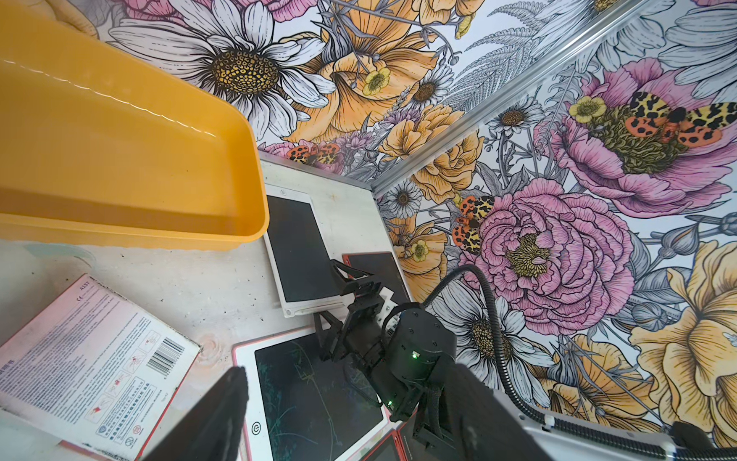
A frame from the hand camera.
The depth of pixel (30,275) is 24.9 centimetres.
The estimated depth of pixel (463,85) from the camera is 69.3 centimetres.
distance from pixel (630,341) to pixel (267,100) is roughly 86.8 centimetres
The real-world distance between pixel (463,85) and pixel (413,256) is approximately 47.2 centimetres.
Pixel (30,275) and pixel (338,111) sit about 52.0 centimetres from each other.
